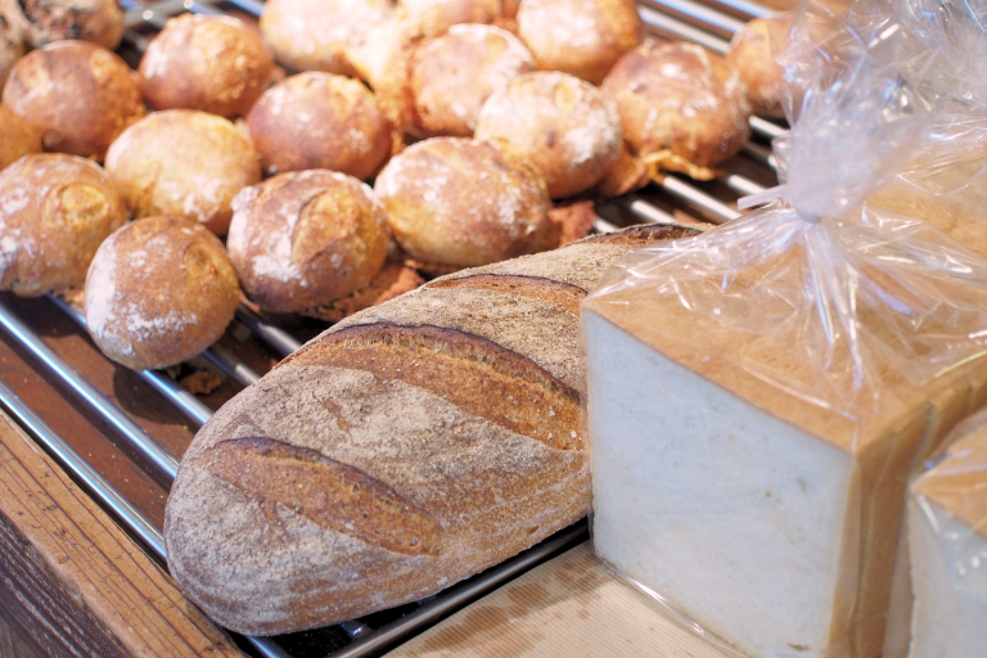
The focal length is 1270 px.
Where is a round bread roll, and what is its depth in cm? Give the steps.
Pixel: (465, 202)
Edge pixels: (375, 185), (550, 221)
Apparent span = √((550 − 375)² + (221 − 185)²) = 179 px
Actual span ≈ 8.5 cm
Distance = focal length × actual span ÷ apparent span = 1270 × 8.5 ÷ 179 = 60.3 cm
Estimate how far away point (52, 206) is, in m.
0.590
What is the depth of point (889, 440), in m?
0.374
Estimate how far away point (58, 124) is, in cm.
66.3
